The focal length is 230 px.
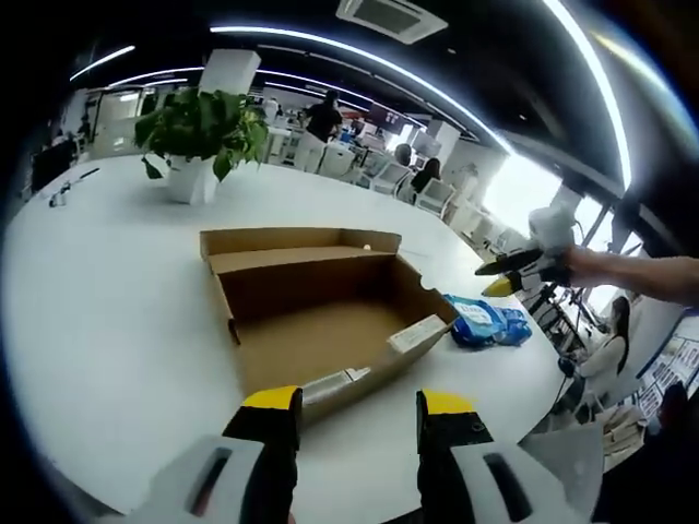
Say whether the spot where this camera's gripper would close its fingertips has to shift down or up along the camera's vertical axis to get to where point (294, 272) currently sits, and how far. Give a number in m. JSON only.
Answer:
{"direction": "up", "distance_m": 0.064}

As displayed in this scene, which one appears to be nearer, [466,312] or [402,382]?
[402,382]

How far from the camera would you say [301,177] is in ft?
2.916

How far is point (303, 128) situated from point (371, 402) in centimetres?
286.2

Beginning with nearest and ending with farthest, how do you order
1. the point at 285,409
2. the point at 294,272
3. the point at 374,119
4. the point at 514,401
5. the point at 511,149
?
1. the point at 285,409
2. the point at 294,272
3. the point at 514,401
4. the point at 374,119
5. the point at 511,149

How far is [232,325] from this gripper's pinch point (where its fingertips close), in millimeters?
116

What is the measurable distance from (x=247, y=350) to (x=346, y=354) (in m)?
0.129

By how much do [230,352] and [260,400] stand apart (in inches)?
7.28

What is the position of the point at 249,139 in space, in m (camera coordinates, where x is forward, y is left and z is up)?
(0.425, 0.263, 0.347)

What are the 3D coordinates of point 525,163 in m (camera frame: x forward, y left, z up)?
(3.324, -3.424, 2.485)

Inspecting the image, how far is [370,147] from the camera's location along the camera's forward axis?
2.849m

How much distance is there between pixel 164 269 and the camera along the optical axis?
0.883ft

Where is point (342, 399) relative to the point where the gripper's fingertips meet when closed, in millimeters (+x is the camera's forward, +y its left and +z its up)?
(100, 16, -72)

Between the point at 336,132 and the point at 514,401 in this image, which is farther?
the point at 336,132

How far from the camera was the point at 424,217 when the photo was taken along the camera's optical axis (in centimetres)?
111.9

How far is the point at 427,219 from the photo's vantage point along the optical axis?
111.1cm

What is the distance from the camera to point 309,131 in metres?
2.196

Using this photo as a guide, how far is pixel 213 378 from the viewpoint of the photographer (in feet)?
0.654

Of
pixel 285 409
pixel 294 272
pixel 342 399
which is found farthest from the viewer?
pixel 294 272

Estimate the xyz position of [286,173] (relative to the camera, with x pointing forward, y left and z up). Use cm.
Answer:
(87.0, 31.2, 47.5)

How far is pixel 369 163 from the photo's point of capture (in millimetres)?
2554

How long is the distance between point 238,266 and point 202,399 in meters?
0.152

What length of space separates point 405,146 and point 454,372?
2.589 m

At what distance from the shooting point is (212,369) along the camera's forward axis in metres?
0.207

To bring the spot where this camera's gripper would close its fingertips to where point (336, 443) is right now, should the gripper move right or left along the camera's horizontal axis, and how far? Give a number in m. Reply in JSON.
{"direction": "left", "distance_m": 0.021}

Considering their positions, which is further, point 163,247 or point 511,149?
point 511,149

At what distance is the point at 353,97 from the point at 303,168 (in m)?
3.998
